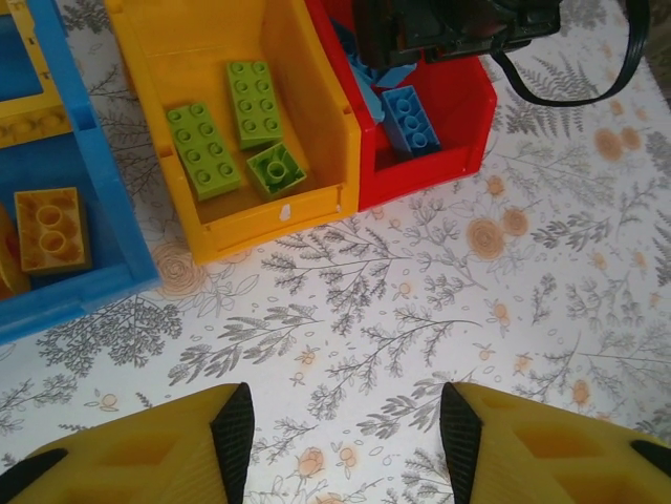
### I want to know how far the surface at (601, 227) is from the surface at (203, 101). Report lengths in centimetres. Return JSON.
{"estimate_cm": 40.1}

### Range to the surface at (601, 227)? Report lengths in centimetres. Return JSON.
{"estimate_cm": 42.0}

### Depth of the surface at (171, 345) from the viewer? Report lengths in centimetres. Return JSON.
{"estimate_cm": 26.8}

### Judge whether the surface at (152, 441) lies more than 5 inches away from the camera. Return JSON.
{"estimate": false}

